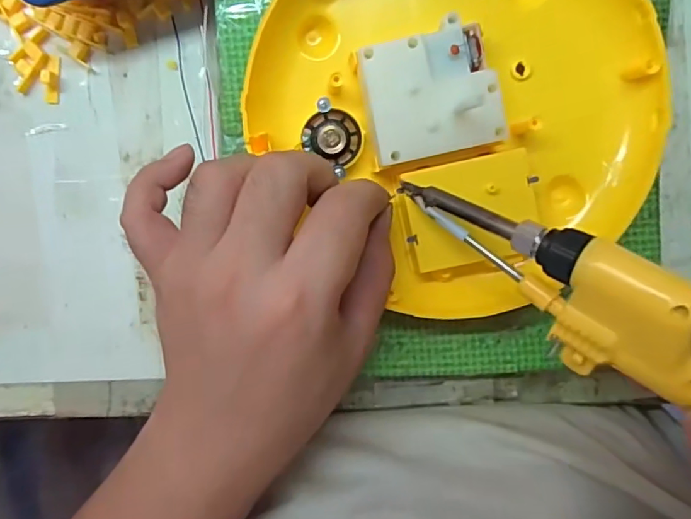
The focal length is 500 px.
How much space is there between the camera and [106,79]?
0.248 m

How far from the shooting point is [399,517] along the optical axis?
9.59 inches

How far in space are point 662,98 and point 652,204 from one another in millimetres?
59

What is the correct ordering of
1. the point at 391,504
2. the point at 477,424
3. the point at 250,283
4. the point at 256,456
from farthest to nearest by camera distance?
1. the point at 477,424
2. the point at 391,504
3. the point at 256,456
4. the point at 250,283

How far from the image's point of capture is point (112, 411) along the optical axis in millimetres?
278

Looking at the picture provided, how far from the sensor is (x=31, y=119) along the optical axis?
24.8cm

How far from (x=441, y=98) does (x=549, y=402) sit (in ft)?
0.598

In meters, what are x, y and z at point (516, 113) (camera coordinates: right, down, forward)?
(0.082, -0.072, 0.251)

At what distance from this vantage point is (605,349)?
185mm

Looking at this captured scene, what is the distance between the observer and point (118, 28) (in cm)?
24.0

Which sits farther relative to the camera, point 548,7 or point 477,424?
point 477,424

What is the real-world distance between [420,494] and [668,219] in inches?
7.67

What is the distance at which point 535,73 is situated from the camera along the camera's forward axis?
9.66 inches

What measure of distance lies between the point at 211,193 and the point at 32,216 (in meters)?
0.145

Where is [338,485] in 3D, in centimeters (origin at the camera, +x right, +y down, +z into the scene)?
(-0.6, 10.7, 25.2)

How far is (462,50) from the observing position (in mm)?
220

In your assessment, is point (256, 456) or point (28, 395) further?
point (28, 395)

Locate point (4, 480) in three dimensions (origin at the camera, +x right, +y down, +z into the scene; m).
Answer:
(-0.332, 0.212, 0.464)

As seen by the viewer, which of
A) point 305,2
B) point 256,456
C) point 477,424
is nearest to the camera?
point 256,456

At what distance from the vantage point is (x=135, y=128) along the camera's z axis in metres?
0.254

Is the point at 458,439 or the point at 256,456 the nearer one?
the point at 256,456

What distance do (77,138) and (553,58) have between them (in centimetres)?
24.7

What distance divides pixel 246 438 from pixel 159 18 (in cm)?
21.0
